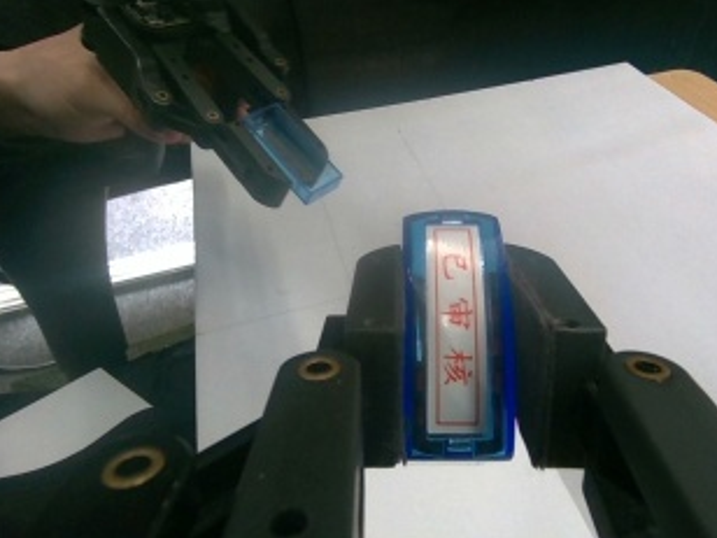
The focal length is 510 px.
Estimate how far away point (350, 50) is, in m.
1.15
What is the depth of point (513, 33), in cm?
115.9
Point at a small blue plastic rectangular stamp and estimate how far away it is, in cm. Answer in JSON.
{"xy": [459, 313], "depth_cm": 9.0}
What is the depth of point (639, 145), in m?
0.47
